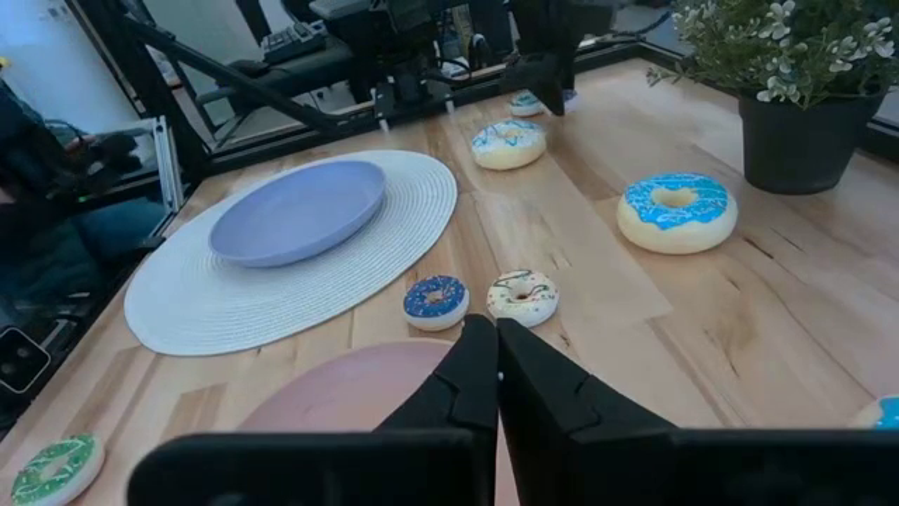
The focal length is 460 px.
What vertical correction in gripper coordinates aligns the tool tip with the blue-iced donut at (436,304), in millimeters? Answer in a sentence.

Shift 90 mm down.

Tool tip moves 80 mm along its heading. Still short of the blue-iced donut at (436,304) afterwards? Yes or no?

Yes

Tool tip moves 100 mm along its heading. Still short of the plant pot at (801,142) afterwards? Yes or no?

Yes

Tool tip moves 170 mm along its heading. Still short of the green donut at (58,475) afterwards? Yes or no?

No

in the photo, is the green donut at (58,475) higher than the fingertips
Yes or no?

No.

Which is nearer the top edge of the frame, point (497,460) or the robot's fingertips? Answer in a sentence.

The robot's fingertips are closer to the top edge than point (497,460).

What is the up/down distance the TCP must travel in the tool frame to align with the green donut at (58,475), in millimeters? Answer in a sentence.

It's 167 mm down.

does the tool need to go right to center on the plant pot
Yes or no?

Yes

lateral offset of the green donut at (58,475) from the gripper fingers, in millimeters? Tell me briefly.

Should be 250 mm to the left.

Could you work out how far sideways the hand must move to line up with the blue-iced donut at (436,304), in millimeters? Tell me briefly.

Roughly 22 mm to the left.

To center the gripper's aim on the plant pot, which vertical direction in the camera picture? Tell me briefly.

Up, as the camera sees it.

